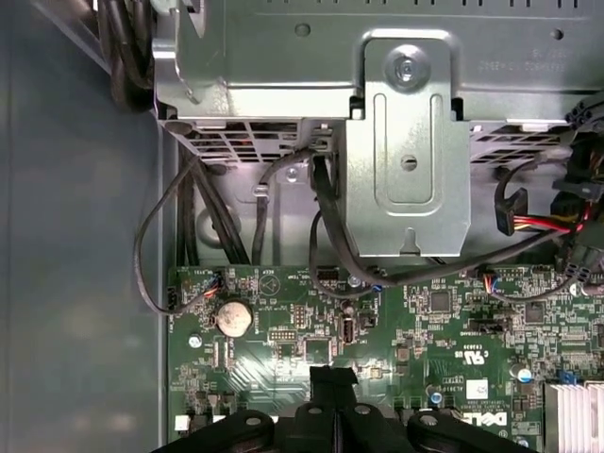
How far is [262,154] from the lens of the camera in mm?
207

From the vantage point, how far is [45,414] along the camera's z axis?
0.383ft

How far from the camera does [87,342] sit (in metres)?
0.14

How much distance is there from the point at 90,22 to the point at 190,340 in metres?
0.16

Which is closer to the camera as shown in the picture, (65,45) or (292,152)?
(65,45)

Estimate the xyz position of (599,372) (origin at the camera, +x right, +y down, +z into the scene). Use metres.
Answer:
(0.182, 0.086, 0.225)

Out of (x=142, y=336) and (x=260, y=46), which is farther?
(x=142, y=336)

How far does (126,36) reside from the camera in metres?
0.12

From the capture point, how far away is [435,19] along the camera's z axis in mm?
143

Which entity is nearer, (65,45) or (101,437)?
(65,45)

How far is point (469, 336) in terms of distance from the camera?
22.4cm

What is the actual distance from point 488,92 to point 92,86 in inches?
6.13

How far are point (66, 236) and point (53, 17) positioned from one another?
0.235 feet

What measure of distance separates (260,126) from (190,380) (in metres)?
0.15

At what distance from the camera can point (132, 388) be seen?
18.0 cm

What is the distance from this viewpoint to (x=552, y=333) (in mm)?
225

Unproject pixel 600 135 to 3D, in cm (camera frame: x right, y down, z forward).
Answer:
(12.4, -4.0, 15.4)

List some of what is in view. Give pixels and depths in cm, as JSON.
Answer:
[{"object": "metal drive cage", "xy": [409, 160], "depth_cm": 14.2}]
